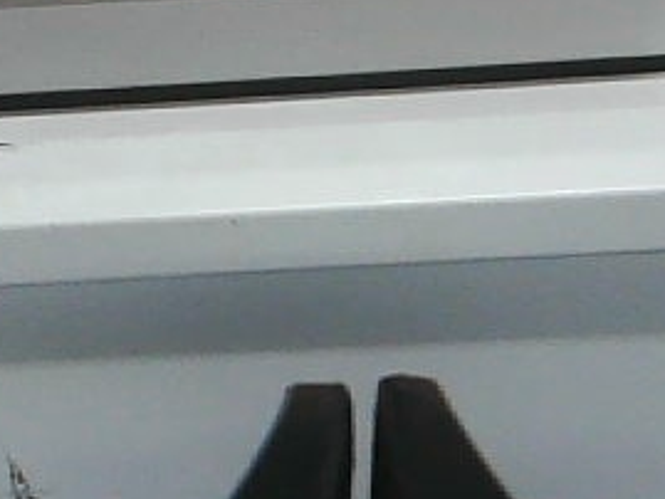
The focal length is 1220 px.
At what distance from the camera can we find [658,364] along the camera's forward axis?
1.223ft

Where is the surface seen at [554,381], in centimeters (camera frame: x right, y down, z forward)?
(6.9, 4.1, 37.7)

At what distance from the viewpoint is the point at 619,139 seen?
0.355 meters

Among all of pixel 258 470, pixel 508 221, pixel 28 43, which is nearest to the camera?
pixel 258 470

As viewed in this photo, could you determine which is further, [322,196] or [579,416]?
[579,416]

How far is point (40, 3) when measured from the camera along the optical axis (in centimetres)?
37.1

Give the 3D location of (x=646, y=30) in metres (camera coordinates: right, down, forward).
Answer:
(0.100, -0.069, 0.380)

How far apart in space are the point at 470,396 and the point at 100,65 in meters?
0.156

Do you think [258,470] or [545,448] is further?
[545,448]

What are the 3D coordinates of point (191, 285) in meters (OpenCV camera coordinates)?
(-0.041, 0.011, 0.365)

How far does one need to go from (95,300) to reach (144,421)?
0.044 meters

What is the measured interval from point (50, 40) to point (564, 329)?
182mm

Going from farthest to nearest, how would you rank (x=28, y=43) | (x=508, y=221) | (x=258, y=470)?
(x=28, y=43)
(x=508, y=221)
(x=258, y=470)

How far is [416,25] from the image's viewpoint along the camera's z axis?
1.245 feet

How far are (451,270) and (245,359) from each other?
0.226 feet

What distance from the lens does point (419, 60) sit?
1.273ft

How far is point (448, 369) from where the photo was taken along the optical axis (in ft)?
1.231

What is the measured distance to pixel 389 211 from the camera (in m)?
0.340

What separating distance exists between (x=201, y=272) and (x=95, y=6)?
90 millimetres

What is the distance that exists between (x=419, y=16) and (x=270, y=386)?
0.124 m

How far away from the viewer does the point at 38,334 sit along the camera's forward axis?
0.373 meters

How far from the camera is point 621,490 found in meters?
0.394

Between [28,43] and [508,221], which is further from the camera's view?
[28,43]
